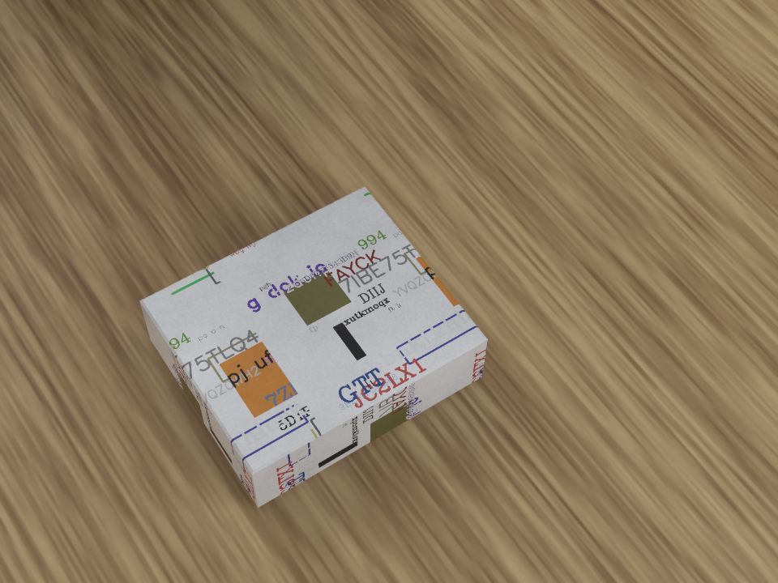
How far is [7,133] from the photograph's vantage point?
476 millimetres

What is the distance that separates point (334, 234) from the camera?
42.1cm

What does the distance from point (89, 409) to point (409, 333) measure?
108 mm

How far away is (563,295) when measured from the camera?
0.441 meters

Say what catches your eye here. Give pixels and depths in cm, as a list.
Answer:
- box (314, 342): 39.9 cm

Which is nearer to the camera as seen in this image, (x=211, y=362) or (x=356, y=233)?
(x=211, y=362)

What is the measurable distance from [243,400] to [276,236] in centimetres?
6.2

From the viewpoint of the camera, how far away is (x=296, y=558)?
38.8cm

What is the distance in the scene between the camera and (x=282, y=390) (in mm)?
390

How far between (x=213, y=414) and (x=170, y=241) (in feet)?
0.290

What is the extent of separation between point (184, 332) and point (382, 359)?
6.3 cm

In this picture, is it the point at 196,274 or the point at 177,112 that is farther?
the point at 177,112

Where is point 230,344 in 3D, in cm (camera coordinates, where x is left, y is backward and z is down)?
(5.0, -39.8, 1.7)

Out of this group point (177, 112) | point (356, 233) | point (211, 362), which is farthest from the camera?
point (177, 112)

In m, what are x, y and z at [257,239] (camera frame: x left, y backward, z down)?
(0.047, -0.452, -0.019)

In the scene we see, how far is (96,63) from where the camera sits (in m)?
0.496

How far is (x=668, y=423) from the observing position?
0.415 m

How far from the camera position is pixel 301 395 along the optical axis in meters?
0.389
